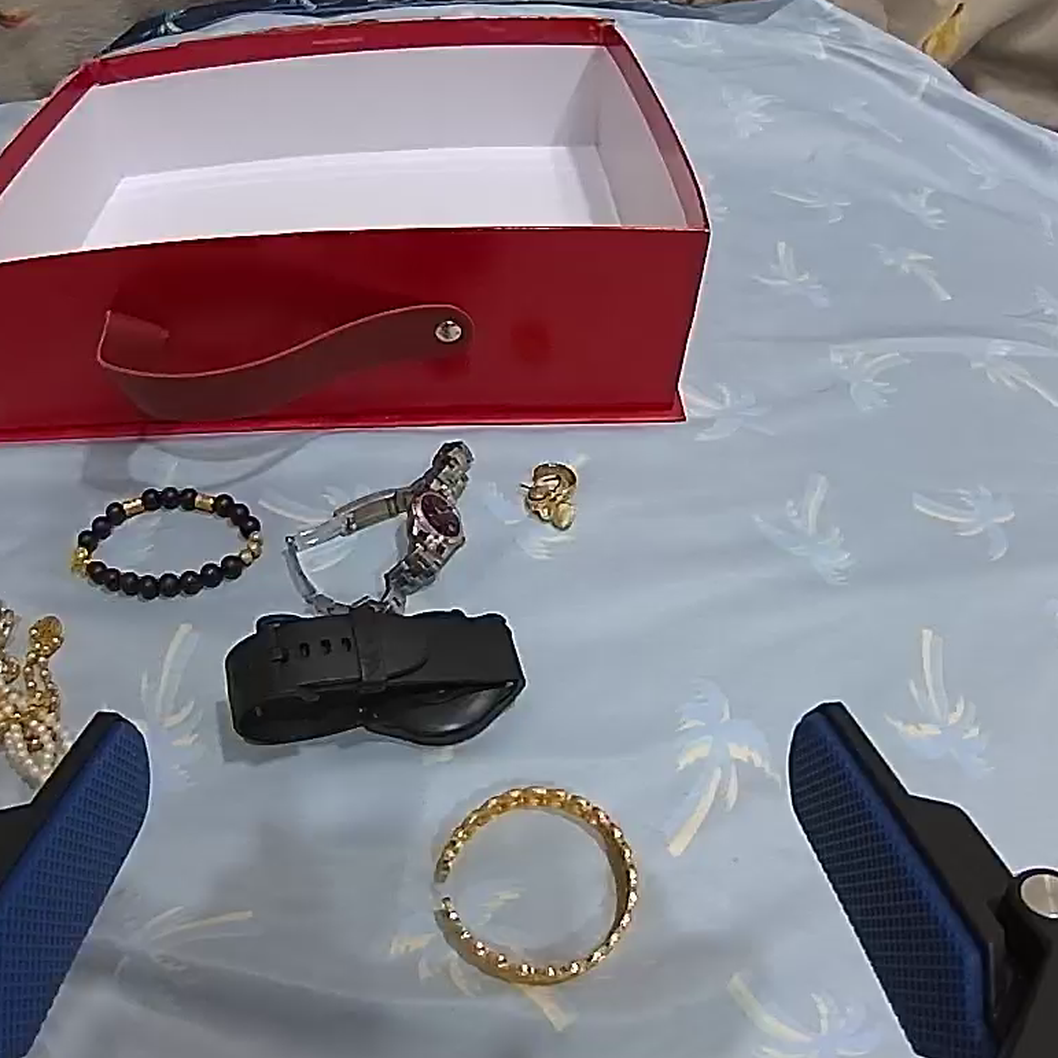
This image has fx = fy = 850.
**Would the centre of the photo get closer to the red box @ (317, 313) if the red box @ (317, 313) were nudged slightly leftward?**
no

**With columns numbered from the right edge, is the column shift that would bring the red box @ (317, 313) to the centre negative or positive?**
negative

